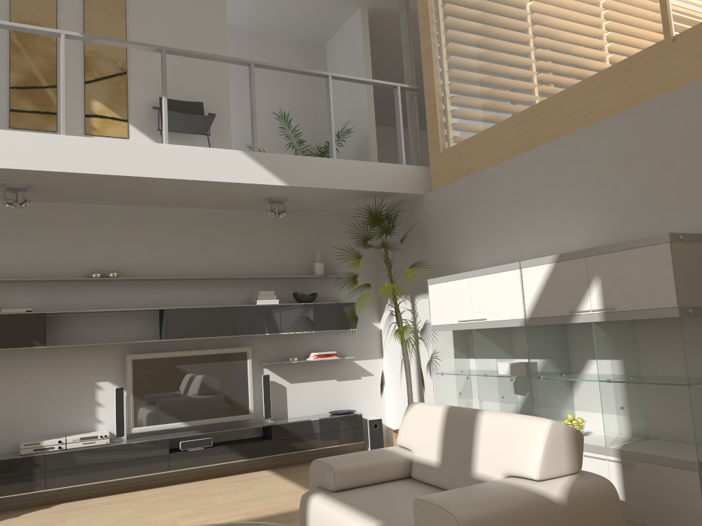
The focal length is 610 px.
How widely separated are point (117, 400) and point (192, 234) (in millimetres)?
1771

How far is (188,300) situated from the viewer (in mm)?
6157

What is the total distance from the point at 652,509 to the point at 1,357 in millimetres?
5192

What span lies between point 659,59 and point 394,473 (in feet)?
10.4

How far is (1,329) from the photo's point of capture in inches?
202

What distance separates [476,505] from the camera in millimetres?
2493

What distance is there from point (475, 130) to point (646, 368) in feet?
8.90

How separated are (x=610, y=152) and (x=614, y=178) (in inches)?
7.5

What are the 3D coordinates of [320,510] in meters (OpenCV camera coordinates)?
(-0.16, 1.32, 3.23)

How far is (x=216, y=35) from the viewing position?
21.9ft

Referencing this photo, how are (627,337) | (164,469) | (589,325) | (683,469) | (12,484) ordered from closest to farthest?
(683,469)
(627,337)
(589,325)
(12,484)
(164,469)

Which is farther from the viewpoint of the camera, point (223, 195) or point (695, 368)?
point (223, 195)

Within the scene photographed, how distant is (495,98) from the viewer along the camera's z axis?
548 centimetres

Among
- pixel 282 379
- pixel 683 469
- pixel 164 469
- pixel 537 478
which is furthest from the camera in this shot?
pixel 282 379

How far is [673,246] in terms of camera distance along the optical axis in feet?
11.2

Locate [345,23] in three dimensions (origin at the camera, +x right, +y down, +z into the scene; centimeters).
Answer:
(-8, -317, 805)

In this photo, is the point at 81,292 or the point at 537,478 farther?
the point at 81,292

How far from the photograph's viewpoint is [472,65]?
5769 mm

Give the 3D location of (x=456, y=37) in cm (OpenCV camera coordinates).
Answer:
(104, -223, 600)

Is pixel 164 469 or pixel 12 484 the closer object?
pixel 12 484

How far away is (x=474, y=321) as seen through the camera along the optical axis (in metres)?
4.95

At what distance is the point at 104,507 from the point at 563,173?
4.58 m

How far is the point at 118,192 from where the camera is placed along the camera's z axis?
5.50 m
